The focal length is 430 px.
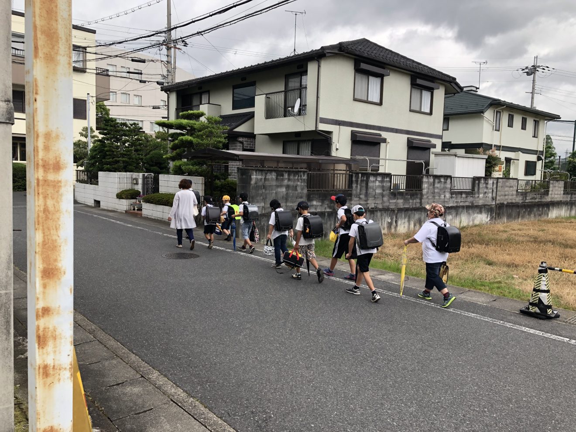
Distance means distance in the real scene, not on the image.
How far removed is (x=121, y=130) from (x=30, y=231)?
21.3 metres

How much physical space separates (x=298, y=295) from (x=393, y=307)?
62.0 inches

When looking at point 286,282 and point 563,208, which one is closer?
point 286,282

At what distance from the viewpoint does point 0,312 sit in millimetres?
2777

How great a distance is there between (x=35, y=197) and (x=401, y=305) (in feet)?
19.4

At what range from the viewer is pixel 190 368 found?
178 inches

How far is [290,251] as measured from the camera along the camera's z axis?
27.9 ft

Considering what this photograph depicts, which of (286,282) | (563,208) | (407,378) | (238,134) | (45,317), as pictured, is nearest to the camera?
(45,317)

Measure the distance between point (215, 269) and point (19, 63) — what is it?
26082 mm

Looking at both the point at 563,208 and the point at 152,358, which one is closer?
the point at 152,358

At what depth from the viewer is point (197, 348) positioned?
16.4ft

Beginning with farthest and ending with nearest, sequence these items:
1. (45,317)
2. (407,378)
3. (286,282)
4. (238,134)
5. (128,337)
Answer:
(238,134)
(286,282)
(128,337)
(407,378)
(45,317)

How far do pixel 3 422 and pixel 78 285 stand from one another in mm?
4897

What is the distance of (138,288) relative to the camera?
292 inches

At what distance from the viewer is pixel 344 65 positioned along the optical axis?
62.3 ft

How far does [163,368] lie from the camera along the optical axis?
4.50 meters

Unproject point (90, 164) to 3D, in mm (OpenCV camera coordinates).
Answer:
(-11067, -2898, 24250)

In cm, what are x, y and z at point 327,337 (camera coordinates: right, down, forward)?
(50, 153, 546)

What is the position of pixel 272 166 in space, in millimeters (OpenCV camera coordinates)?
(-595, -1901, 16609)

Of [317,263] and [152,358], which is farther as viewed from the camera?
[317,263]

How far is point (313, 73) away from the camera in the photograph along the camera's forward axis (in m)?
18.4

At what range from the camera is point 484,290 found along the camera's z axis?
8.24 meters

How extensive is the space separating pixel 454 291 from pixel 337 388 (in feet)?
15.6
